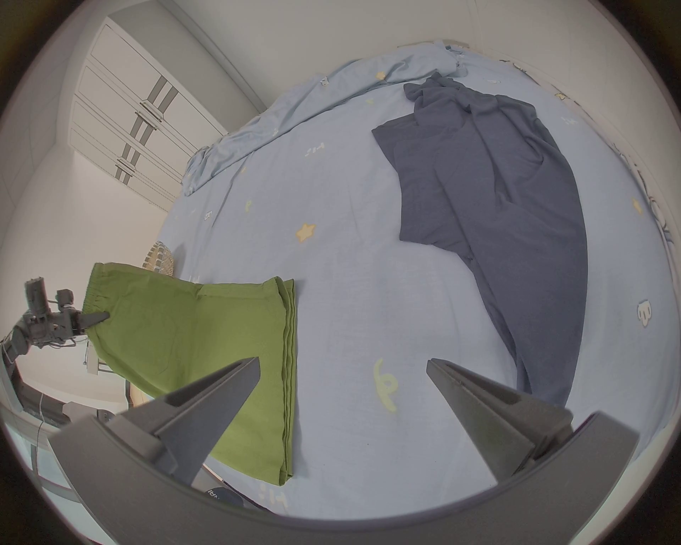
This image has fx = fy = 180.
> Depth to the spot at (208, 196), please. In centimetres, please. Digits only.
59.2
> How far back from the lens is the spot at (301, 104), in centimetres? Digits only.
47.5
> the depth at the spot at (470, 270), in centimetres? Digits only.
16.3
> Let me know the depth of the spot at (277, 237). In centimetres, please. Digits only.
30.2
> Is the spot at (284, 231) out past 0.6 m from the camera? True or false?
false
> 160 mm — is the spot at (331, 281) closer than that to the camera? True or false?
false
